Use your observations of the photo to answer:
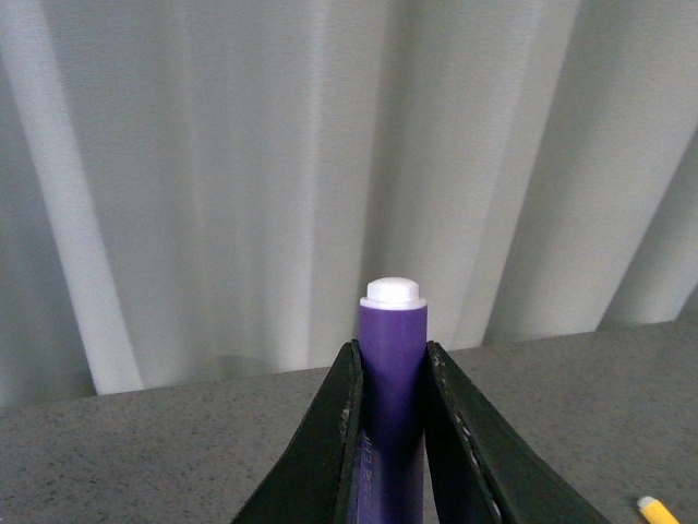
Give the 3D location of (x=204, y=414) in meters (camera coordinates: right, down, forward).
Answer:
(-0.128, 0.129, 0.383)

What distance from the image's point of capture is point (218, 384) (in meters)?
0.417

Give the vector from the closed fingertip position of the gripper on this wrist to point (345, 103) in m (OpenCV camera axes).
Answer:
(-0.012, -0.139, 0.208)

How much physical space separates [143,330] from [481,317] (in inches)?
13.36

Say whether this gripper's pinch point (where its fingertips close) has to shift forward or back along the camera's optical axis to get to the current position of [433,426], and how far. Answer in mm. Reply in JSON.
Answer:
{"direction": "back", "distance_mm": 21}

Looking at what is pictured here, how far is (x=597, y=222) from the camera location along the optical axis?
455 millimetres

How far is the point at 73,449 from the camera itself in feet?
1.113

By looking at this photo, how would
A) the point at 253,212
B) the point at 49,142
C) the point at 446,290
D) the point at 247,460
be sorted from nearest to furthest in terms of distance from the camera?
the point at 49,142 → the point at 247,460 → the point at 253,212 → the point at 446,290

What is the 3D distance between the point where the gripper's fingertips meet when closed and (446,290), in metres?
0.340

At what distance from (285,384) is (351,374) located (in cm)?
36.2

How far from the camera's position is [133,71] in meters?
0.278

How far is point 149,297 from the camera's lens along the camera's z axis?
0.355 m

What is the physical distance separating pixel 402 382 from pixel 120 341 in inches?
13.58

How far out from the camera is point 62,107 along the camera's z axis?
0.258m

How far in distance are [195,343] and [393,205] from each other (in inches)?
9.10

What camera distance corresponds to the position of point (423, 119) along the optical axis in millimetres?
359

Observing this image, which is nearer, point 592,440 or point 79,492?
point 79,492

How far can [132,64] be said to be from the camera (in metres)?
0.276

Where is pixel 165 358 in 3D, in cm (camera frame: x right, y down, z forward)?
(-16.7, 8.2, 39.5)

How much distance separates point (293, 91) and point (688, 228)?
48.4cm

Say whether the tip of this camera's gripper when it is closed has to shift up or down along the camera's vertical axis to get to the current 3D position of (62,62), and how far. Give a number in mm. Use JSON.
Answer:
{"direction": "up", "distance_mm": 139}

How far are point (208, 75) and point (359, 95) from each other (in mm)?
113

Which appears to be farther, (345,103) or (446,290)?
(446,290)

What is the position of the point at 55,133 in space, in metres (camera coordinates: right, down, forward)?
(-0.182, -0.083, 0.267)

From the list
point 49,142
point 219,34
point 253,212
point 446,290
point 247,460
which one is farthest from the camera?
point 446,290

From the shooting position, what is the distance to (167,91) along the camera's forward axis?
0.308 meters

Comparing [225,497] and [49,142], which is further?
[225,497]
